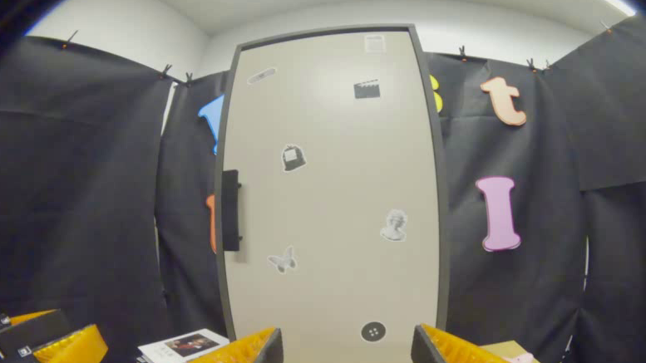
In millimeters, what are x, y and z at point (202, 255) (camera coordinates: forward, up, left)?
(1036, -342, 534)

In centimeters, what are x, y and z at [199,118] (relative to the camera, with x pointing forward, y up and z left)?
(122.6, 38.9, 62.6)

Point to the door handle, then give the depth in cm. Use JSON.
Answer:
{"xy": [229, 210], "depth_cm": 42.1}

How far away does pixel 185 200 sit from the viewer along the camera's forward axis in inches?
44.22

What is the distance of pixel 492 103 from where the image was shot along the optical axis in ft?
3.04

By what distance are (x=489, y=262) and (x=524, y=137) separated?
23.55 inches

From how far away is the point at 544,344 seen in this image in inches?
24.64

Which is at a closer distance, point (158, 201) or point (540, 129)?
point (540, 129)

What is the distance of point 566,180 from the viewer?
0.75 metres

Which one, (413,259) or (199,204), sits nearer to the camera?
(413,259)

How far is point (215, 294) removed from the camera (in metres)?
0.98

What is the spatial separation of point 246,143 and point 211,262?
78.7 centimetres

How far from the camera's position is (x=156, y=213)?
44.73 inches

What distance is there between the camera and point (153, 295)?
92.7cm

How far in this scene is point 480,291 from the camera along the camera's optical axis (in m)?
0.80

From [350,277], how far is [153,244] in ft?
3.42

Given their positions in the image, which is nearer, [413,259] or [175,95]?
[413,259]

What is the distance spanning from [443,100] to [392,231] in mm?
882
